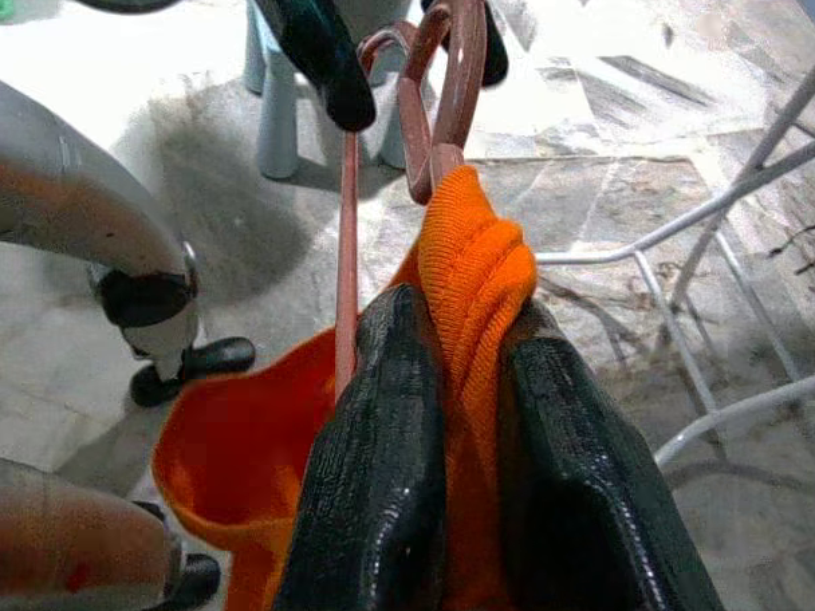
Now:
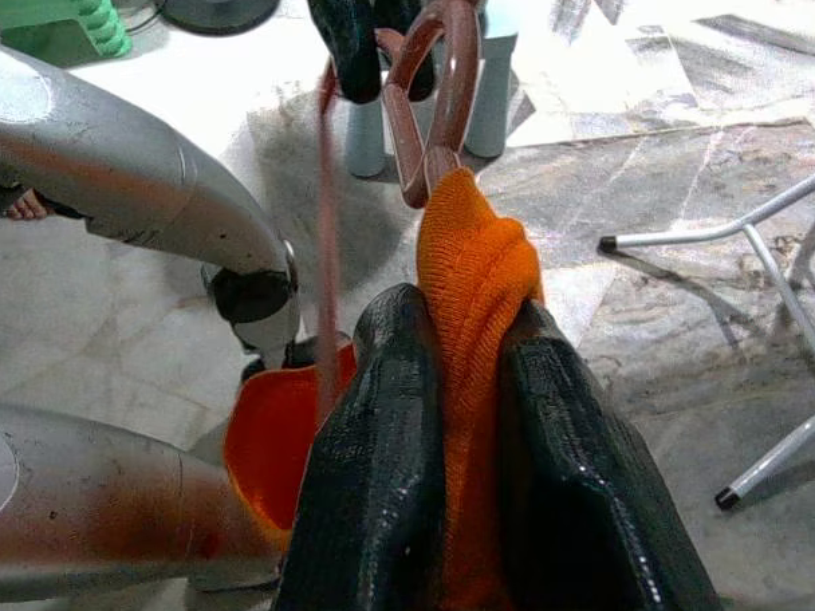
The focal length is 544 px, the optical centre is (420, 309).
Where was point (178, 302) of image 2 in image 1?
[58, 300]
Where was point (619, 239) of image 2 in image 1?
hidden
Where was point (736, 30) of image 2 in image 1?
[633, 70]
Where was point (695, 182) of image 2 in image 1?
[593, 207]
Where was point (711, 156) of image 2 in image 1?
[607, 184]
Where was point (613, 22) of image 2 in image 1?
[526, 49]
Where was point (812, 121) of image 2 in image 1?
[693, 160]
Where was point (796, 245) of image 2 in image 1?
[677, 271]
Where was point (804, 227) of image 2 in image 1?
[684, 255]
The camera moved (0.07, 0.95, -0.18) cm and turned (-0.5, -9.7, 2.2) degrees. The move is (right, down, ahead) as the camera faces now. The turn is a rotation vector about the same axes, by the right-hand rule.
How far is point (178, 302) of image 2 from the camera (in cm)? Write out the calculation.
In image 1: (58, 300)
Lens distortion: small
Without the rotation = (58, 300) rotated by (0.5, 9.7, -2.2) degrees = (178, 307)
Shift in y = 307 - 302 = 5 px, too small to triangulate
Depth: about 97.5 cm
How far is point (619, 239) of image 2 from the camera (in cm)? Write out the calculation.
In image 1: hidden, so can't triangulate
Depth: about 101.8 cm
